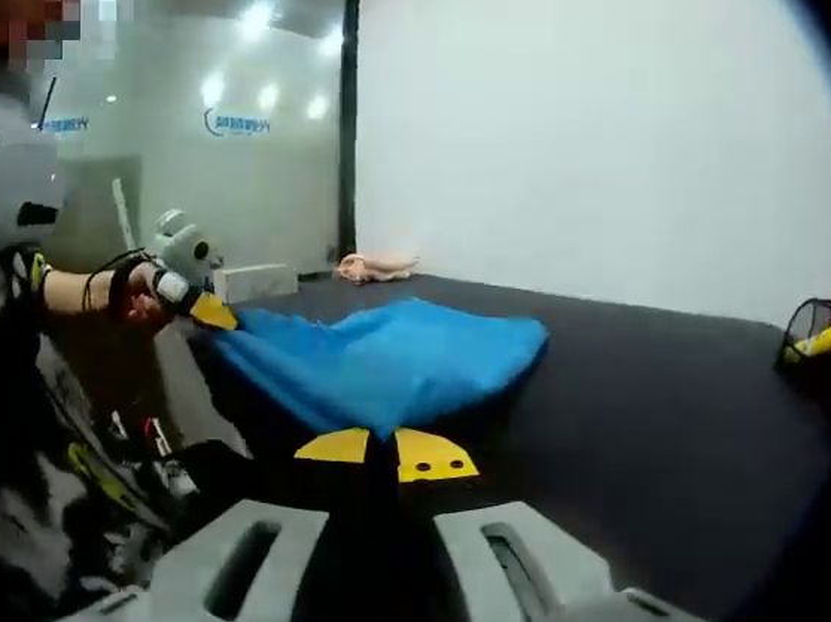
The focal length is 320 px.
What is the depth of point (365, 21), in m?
1.03
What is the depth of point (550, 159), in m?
0.63
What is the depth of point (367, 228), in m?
1.17
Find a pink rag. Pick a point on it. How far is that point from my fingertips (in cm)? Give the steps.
Where the fingertips would meet: pixel (413, 409), depth: about 12.8 cm
Pink rag: pixel (374, 268), depth: about 84.6 cm
Ahead = object depth - fingertip depth = 84.6 - 12.8 = 71.8 cm
Right of the fingertips: about -4.4 cm
Down from the fingertips: about -8.9 cm
Total distance = sqrt(ahead^2 + right^2 + down^2) = sqrt(71.8^2 + (-4.4)^2 + (-8.9)^2) = 72.5 cm
